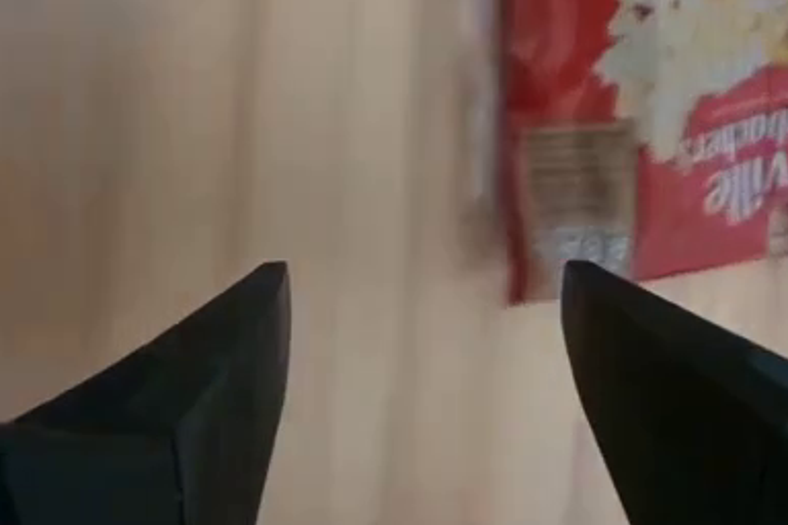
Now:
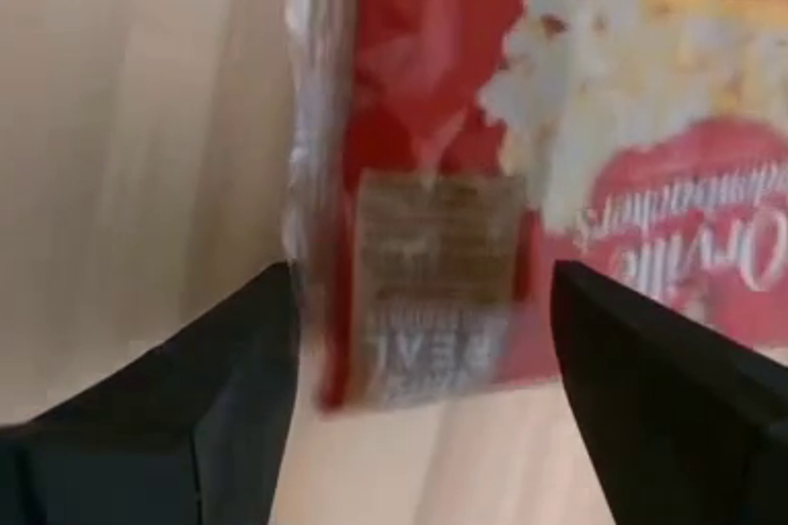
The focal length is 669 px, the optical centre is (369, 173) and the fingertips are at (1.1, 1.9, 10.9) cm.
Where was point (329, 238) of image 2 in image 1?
[503, 176]
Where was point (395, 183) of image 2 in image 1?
[543, 134]
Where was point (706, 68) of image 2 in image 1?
[761, 28]
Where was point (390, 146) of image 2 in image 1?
[537, 108]
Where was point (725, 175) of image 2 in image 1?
out of view
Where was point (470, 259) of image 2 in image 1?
[603, 184]
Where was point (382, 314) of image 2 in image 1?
[545, 229]
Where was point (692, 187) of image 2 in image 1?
[765, 119]
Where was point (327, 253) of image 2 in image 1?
[502, 187]
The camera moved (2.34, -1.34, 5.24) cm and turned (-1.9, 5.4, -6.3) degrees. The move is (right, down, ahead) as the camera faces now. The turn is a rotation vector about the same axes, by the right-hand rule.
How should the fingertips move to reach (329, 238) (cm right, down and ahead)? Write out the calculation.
Same point in image 1: (503, 176)
Lens distortion: small
Without the rotation = (503, 176) rotated by (1.9, -5.4, 6.3) degrees = (439, 165)
Disparity in x = 439 − 329 = 110 px
Pixels from centre = 439 − 369 = 70 px
Depth = (focal length × move right − pixels from centre × move ahead) / disparity = (669 × 2.34 − 70 × 5.24) / 110 = (1565.46 − 366.8) / 110 = 1198.66 / 110 = 10.9 cm
Right of the camera = (x − centre x) × depth / focal length = (329 − 369) × 10.9 / 669 = -0.7 cm
Down from the camera = (y − centre y) × depth / focal length = (238 − 173) × 10.9 / 669 = 1.1 cm
From the fingertips = (right, down, depth) − fingertips = (-0.7, 1.1, 10.9) − (1.1, 1.9, 10.9) = (-1.8, -0.8, 0.0) cm
Would closing now pinch that exact spot? yes
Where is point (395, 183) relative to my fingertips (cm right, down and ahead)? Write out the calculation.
Same point in image 1: (543, 134)
Lens distortion: small
Without the rotation = (543, 134) rotated by (1.9, -5.4, 6.3) degrees = (482, 128)
Disparity in x = 482 − 395 = 87 px
Pixels from centre = 482 − 369 = 113 px
Depth = (focal length × move right − pixels from centre × move ahead) / disparity = (669 × 2.34 − 113 × 5.24) / 87 = (1565.46 − 592.12) / 87 = 973.34 / 87 = 11.2 cm
Right of the camera = (x − centre x) × depth / focal length = (395 − 369) × 11.2 / 669 = 0.4 cm
Down from the camera = (y − centre y) × depth / focal length = (183 − 173) × 11.2 / 669 = 0.2 cm
From the fingertips = (right, down, depth) − fingertips = (0.4, 0.2, 11.2) − (1.1, 1.9, 10.9) = (-0.7, -1.7, 0.3) cm
Would closing now pinch that exact spot? maybe
